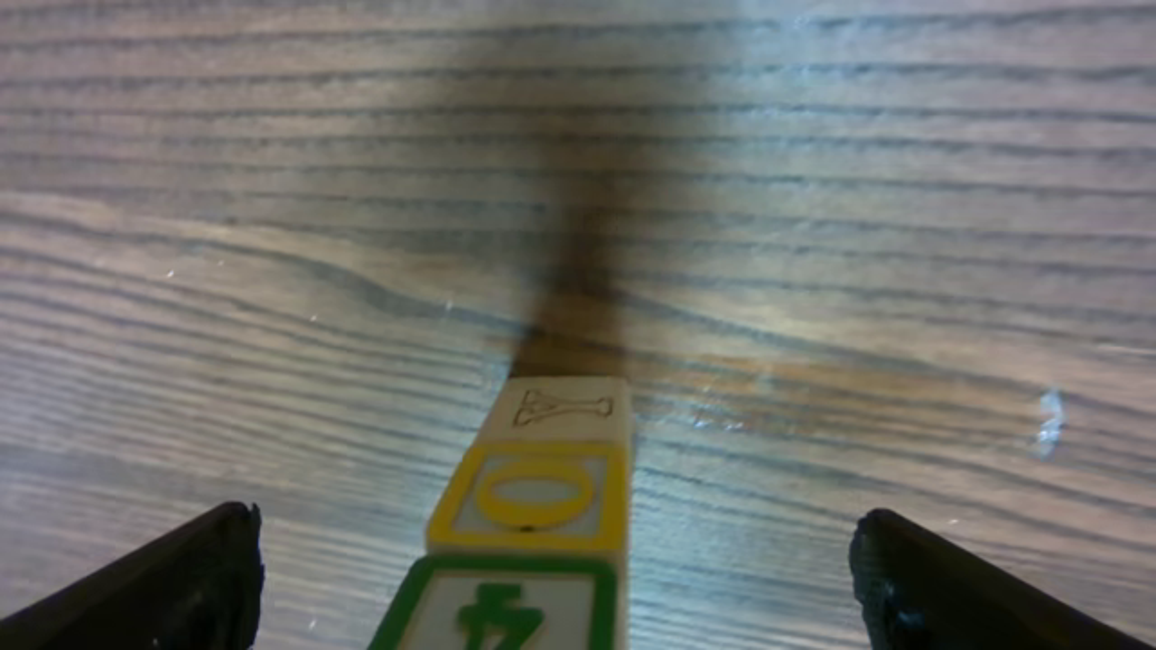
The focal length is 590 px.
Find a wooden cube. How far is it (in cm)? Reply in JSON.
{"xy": [475, 602], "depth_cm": 7.5}
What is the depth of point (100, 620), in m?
0.061
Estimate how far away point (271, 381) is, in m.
0.150
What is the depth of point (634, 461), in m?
0.145
